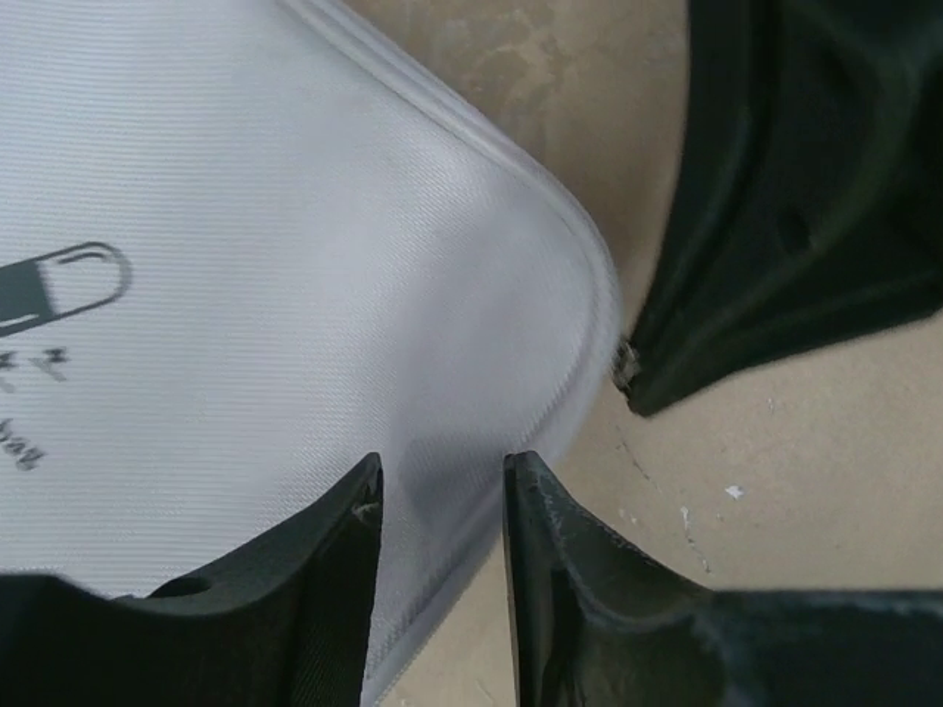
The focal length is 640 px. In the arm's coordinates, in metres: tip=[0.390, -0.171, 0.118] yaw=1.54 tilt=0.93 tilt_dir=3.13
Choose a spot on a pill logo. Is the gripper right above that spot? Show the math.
Pill logo: pixel (39, 290)
Where the gripper would land: (460, 461)
Error right in the image: about -0.105 m
Error up in the image: about 0.043 m
Image right, in the arm's axes = (cos(yaw), sin(yaw)) = (cos(1.54), sin(1.54)) = (0.031, 1.000)
Image up, in the arm's axes = (-sin(yaw), cos(yaw)) = (-1.000, 0.031)
Move = error right * image right + error up * image up = -0.105 * (0.031, 1.000) + 0.043 * (-1.000, 0.031) = (-0.046, -0.104) m
New position = tip + move = (0.390, -0.171) + (-0.046, -0.104) = (0.344, -0.275) m
Length of the move = sqrt((-0.046)^2 + (-0.104)^2) = 0.114 m
Lined up (within 0.02 m)? 0.114 >= 0.02, so no
